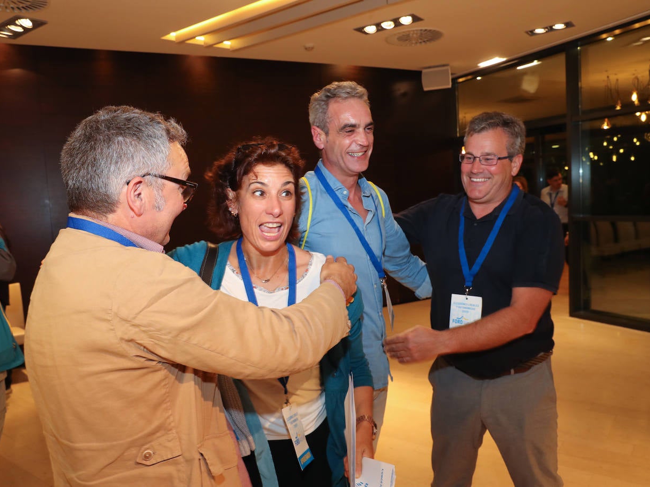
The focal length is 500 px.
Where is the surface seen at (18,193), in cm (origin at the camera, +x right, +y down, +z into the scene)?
(-361, -59, 584)

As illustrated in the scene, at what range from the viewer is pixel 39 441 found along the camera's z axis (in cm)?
399

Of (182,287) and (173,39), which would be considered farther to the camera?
(173,39)

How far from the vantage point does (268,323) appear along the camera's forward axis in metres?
1.15

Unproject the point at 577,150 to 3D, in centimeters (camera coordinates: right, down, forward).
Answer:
(354, -130, 715)

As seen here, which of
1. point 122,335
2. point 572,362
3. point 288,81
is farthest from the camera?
point 288,81

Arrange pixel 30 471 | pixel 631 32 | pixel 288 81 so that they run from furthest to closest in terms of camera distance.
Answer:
pixel 288 81, pixel 631 32, pixel 30 471

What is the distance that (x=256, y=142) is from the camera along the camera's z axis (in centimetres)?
186

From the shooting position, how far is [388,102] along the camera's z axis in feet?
28.0

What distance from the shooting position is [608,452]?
354 cm

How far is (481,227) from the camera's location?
2302mm

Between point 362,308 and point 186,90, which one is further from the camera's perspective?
point 186,90

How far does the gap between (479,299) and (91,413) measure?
1642 millimetres

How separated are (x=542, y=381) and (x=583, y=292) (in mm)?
5747

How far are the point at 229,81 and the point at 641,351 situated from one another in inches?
243

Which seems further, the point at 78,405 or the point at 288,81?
the point at 288,81

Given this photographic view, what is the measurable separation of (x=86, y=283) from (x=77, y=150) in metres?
0.37

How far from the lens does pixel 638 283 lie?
267 inches

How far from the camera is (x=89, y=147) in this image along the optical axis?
1188 millimetres

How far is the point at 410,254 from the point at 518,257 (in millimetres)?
591

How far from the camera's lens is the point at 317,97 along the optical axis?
243 cm

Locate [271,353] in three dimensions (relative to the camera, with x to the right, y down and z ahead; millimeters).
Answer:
(-121, 247, 1129)

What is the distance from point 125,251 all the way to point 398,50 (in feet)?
22.8
